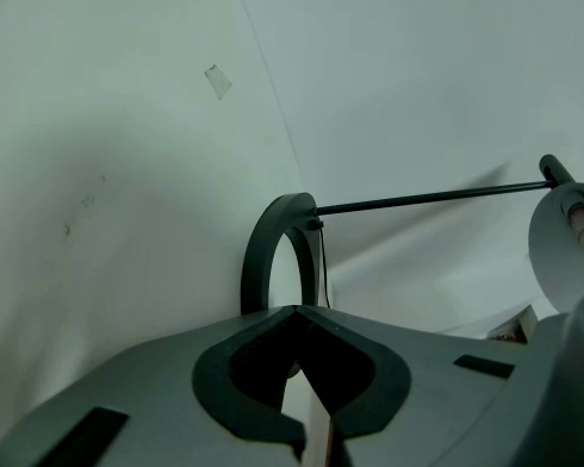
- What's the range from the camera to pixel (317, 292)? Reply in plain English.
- It's about 220 millimetres away.
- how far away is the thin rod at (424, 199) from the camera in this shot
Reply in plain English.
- I'd say 171 millimetres.
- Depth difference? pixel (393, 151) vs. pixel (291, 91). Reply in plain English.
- 37 millimetres, approximately.
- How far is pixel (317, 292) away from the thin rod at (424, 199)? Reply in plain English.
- Around 168 millimetres.
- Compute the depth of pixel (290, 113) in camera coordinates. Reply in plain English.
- About 215 millimetres.
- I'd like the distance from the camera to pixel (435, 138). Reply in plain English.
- 204 millimetres or so.
